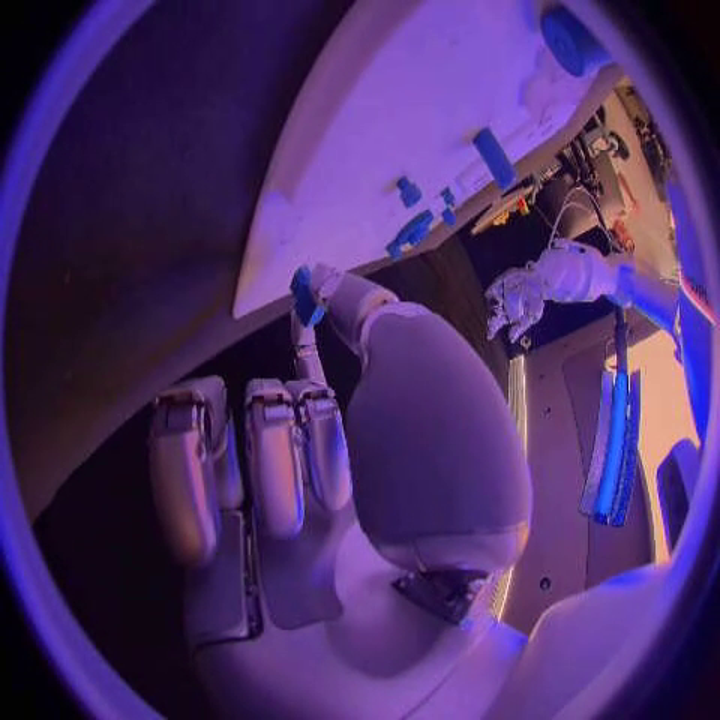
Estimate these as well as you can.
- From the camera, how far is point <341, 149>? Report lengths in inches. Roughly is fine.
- roughly 3 in
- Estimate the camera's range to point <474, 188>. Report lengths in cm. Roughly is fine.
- roughly 25 cm
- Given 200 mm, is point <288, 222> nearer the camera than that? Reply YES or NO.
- YES
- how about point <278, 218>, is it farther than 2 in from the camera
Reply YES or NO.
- YES
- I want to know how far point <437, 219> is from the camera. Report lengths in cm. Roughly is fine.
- roughly 32 cm
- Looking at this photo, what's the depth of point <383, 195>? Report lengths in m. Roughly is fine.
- roughly 0.13 m
